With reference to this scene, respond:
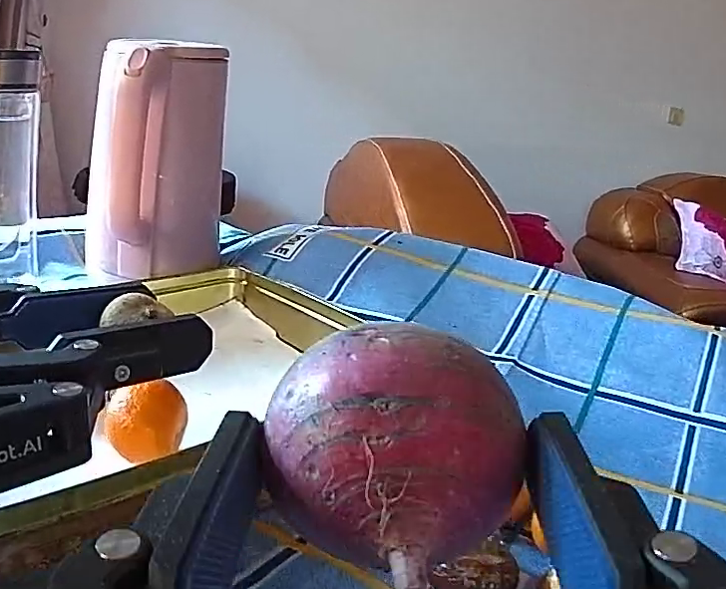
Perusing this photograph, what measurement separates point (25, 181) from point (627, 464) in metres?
0.499

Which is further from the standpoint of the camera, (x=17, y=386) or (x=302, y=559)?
(x=302, y=559)

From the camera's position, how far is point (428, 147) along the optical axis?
1595 mm

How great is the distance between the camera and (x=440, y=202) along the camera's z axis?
4.679ft

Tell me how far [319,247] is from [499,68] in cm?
224.7

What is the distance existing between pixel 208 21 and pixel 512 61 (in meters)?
1.327

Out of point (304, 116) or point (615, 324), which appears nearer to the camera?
point (615, 324)

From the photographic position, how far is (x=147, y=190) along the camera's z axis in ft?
1.605

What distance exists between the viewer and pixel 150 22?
2330 millimetres

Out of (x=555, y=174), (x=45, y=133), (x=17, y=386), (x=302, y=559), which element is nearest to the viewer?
(x=17, y=386)

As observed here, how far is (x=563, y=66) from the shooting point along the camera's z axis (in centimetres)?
251.4

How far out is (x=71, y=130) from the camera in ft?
8.000

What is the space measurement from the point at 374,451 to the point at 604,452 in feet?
0.999

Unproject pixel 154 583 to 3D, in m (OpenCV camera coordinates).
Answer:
(-0.028, 0.039, 0.073)

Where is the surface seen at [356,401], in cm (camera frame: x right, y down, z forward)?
(-0.1, 1.8, 10.3)

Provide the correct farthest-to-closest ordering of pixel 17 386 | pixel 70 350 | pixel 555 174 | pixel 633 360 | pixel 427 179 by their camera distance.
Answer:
pixel 555 174
pixel 427 179
pixel 633 360
pixel 70 350
pixel 17 386

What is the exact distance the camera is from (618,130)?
2.620 m

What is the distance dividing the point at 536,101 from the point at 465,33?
441mm

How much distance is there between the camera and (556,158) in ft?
8.704

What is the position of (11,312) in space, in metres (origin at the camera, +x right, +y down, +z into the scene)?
(-0.114, 0.007, 0.175)

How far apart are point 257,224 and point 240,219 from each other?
0.259ft

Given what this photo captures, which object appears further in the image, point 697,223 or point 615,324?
point 697,223

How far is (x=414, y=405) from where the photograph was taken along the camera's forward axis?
0.102m
